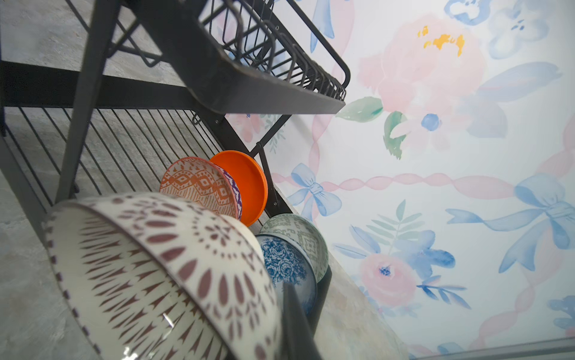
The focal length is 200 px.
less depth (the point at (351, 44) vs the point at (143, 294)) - the point at (143, 294)
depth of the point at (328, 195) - 0.49 m
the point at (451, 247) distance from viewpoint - 0.42 m
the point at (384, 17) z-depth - 0.35 m
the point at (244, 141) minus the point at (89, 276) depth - 0.43 m
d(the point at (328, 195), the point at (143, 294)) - 0.43 m
